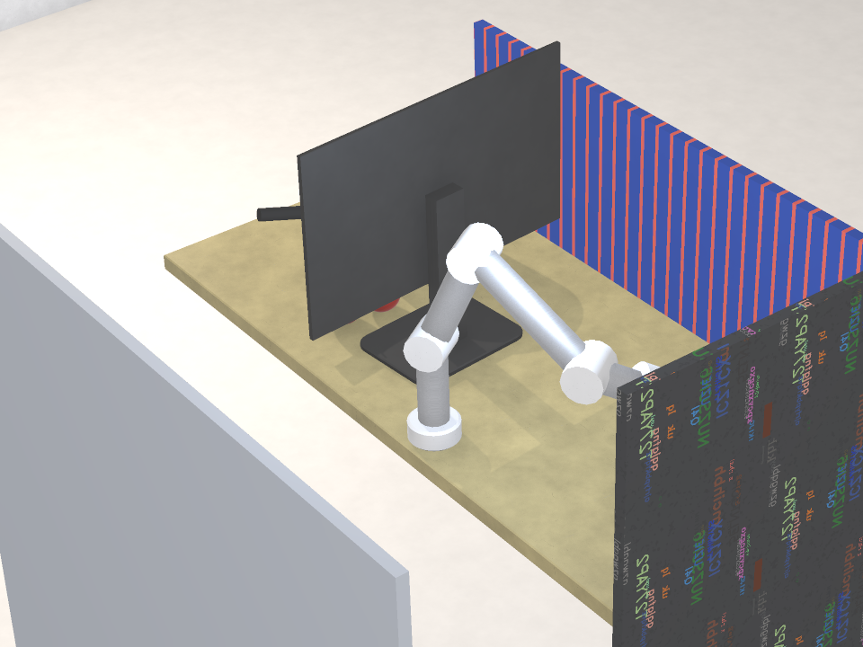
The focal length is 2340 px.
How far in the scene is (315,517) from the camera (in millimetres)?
2917

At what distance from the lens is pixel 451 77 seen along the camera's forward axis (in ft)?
20.091

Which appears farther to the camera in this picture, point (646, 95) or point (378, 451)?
point (646, 95)

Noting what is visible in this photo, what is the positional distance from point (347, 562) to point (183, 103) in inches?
130.59

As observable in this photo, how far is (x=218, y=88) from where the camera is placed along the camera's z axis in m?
6.112

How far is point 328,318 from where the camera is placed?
11.460 ft

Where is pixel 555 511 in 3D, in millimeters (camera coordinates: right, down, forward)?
(176, 268, 3327)

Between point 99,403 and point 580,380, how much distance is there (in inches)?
28.43

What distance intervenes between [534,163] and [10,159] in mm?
2486

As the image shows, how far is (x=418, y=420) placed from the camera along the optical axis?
346.2 cm

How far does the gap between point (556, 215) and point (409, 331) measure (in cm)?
30.5

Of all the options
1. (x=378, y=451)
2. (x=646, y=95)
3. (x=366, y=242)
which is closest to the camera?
(x=366, y=242)

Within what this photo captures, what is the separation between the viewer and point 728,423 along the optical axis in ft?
10.055

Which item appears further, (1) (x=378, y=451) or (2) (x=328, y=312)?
(1) (x=378, y=451)

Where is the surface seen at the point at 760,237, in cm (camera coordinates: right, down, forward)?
(51.9, -13.5, 369.7)

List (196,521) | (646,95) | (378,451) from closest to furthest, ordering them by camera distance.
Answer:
(196,521) → (378,451) → (646,95)

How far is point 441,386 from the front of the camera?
11.191 ft

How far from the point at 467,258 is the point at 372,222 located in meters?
0.272

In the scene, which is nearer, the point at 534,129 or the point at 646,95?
the point at 534,129

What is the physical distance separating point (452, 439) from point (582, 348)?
36.0 centimetres

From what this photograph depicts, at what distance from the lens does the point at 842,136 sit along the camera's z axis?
19.048ft

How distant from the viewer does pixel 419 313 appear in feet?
12.288

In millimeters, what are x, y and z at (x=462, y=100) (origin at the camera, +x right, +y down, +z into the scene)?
(46, -333, 3494)
